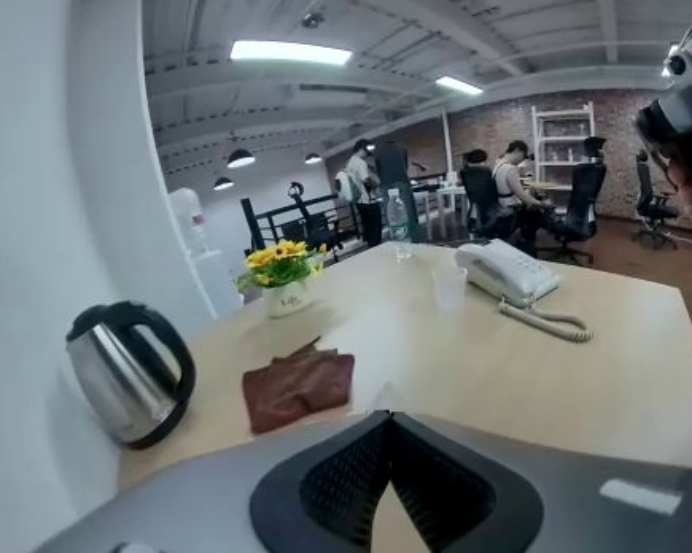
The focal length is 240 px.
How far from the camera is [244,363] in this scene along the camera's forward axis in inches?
17.87

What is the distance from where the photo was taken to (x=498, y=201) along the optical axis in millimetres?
2115

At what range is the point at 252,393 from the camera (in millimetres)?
352

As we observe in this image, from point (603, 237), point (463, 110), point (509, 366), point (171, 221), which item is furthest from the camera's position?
point (463, 110)

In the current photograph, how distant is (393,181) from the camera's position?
284.1 cm

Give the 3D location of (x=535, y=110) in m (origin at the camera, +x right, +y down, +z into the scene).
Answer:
(3.193, -3.102, 3.069)

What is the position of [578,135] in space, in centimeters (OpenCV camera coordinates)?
(371.8, -252.4, 263.8)

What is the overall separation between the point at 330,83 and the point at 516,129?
11.087 feet

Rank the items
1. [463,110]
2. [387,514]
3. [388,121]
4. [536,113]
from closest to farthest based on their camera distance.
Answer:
1. [387,514]
2. [536,113]
3. [463,110]
4. [388,121]

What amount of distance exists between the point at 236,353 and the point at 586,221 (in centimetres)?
255.3

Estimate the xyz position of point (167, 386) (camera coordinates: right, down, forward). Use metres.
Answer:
(-0.304, 0.174, 0.340)

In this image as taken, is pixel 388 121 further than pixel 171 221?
Yes

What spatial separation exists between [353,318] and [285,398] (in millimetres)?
235

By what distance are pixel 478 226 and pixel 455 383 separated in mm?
2453

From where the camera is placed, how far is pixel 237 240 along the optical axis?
5.448 meters

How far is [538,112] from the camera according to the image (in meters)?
3.054

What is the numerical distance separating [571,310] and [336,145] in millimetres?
6914

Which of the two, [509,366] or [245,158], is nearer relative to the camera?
[509,366]

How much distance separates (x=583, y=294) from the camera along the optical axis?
1.170 feet

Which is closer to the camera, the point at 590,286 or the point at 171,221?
the point at 590,286

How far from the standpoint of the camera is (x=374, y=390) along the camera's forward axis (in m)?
0.312

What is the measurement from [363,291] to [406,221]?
29.6 centimetres

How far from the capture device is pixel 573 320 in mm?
294
